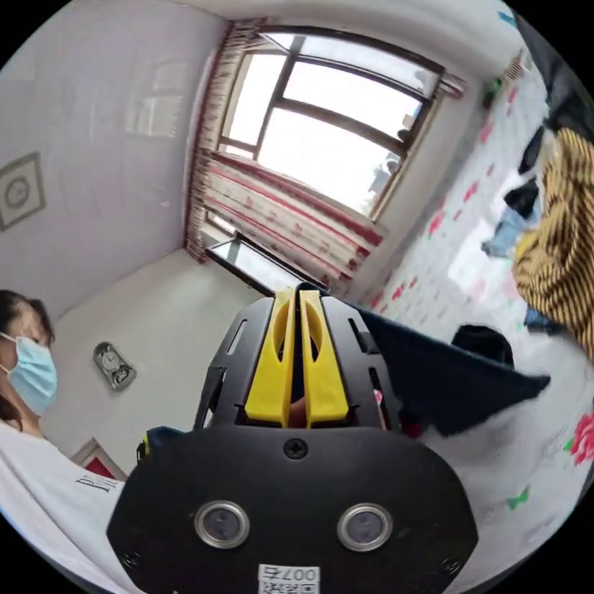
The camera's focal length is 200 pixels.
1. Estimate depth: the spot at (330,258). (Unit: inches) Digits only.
82.7
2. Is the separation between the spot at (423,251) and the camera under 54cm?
no
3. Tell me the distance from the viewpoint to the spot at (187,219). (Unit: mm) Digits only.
2653
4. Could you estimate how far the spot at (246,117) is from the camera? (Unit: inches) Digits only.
71.0
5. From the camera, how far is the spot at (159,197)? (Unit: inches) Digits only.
80.3
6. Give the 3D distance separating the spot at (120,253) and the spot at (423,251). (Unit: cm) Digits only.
329.5
